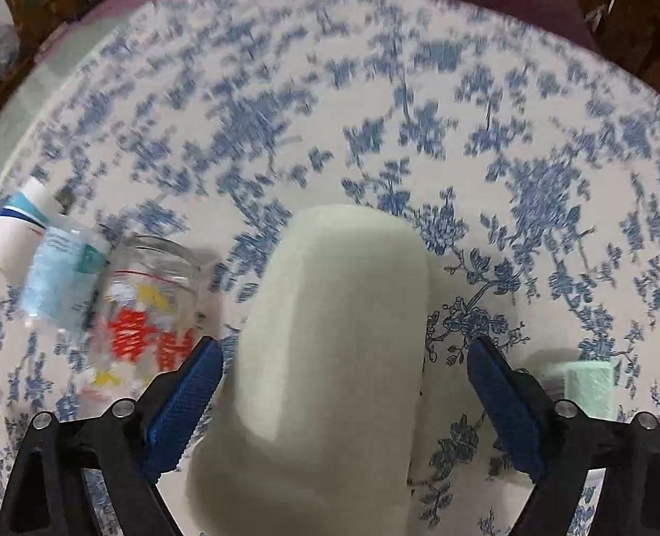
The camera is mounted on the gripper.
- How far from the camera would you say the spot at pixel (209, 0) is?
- around 35.3 centimeters
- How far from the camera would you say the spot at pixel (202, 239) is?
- around 20.6 centimeters
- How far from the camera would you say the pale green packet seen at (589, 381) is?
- around 11.0 centimeters
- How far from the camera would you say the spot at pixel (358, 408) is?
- around 13.5 centimeters
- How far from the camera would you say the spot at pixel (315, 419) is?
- around 13.1 centimeters
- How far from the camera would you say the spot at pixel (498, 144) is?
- around 21.0 centimeters
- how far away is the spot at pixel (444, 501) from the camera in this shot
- around 13.8 centimeters
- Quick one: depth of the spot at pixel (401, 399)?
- around 14.3 centimeters
